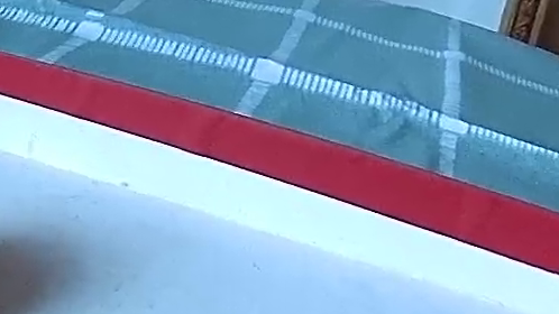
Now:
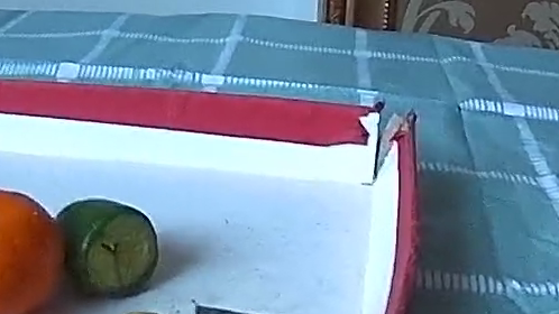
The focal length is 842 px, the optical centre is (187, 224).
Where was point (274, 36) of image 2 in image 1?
[500, 61]
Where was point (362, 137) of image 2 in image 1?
out of view
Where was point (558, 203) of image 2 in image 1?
out of view
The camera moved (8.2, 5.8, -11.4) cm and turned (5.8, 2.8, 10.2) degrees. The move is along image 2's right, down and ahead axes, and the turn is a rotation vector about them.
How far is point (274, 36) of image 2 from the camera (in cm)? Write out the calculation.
In image 1: (500, 61)
Lens distortion: too large to triangulate
Depth ≈ 59.9 cm
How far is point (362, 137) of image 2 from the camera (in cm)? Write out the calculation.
In image 1: out of view, so can't triangulate
Depth ≈ 35.4 cm
